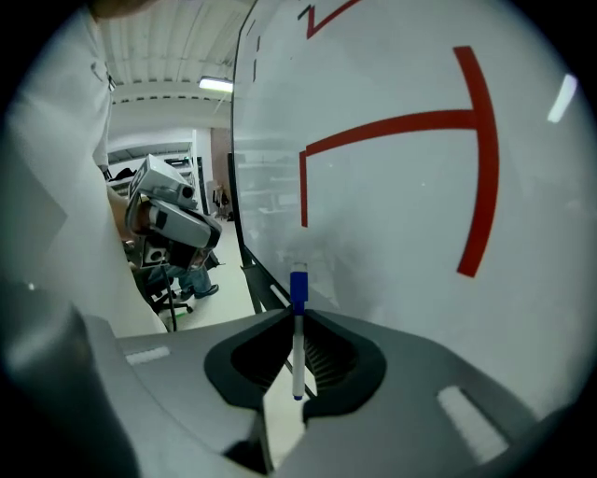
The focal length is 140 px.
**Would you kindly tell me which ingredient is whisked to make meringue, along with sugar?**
Egg whites

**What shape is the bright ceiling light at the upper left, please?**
Long and rectangular

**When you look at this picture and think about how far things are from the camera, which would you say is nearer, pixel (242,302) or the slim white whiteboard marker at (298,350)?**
The slim white whiteboard marker at (298,350).

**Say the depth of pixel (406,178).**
6 centimeters.

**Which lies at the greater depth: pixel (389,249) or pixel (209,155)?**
Pixel (209,155).

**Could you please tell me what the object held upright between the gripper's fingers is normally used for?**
Writing or drawing

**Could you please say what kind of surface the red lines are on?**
A glossy whiteboard

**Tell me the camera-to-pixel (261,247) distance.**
31 centimeters.

